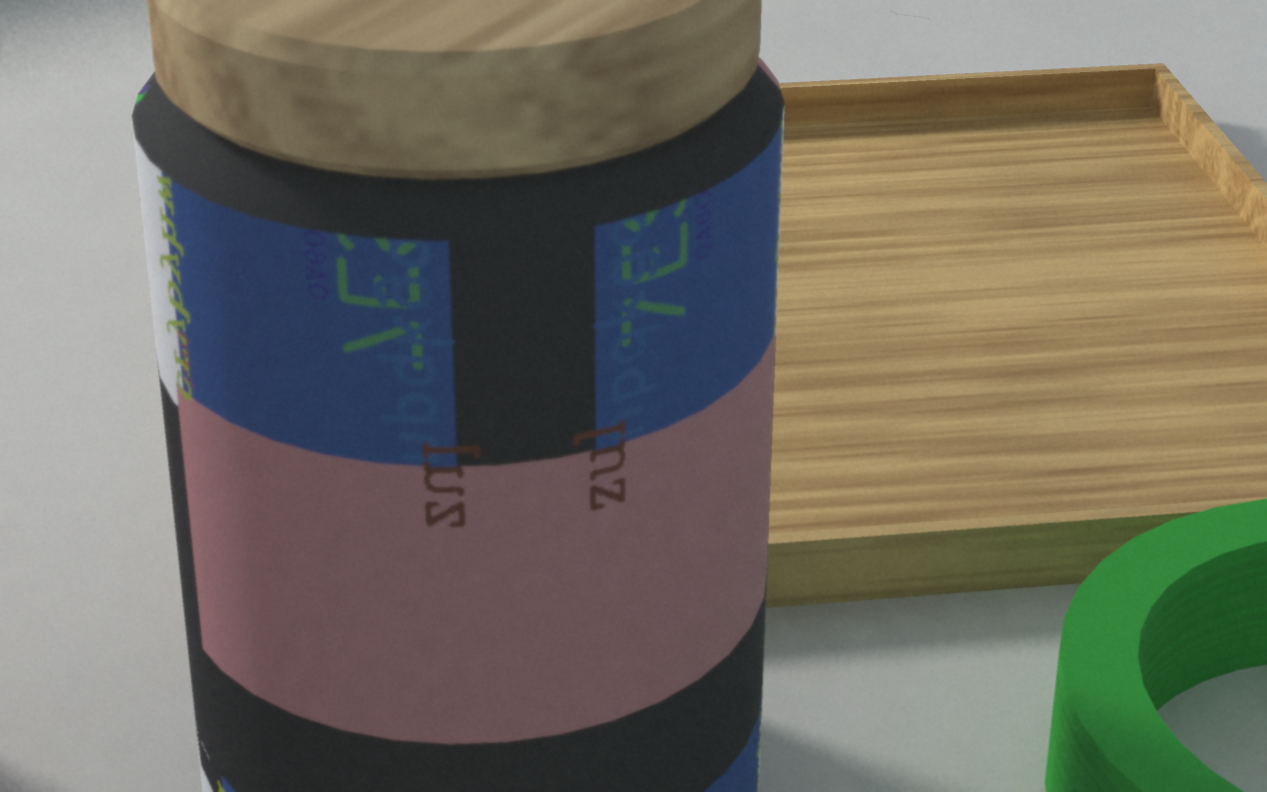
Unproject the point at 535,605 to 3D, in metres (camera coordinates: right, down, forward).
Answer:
(-0.012, 0.025, 0.294)

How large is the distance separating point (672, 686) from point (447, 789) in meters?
0.03

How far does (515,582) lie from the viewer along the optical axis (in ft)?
0.96

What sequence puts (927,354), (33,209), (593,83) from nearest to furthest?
(593,83)
(927,354)
(33,209)

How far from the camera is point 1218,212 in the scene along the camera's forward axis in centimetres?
52.7

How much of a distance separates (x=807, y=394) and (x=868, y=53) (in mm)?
178

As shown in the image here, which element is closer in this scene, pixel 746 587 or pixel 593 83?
pixel 593 83

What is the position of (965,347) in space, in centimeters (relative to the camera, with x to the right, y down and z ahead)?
(6.4, -0.9, 47.4)

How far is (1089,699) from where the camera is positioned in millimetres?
342

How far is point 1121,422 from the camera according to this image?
450 mm

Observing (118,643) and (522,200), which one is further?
(118,643)

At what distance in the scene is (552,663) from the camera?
0.30 meters

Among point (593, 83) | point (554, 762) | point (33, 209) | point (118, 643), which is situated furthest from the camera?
point (33, 209)

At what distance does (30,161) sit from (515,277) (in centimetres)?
31.1

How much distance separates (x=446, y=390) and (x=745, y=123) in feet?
0.16

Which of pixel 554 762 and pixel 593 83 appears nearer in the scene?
pixel 593 83

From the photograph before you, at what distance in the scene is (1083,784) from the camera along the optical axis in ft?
1.11

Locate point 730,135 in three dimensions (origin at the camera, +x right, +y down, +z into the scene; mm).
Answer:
(11, -30, 287)

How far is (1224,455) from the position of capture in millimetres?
440

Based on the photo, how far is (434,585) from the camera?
291mm

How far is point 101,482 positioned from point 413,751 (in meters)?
0.15

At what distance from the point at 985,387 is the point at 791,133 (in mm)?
121

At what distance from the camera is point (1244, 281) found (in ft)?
1.64
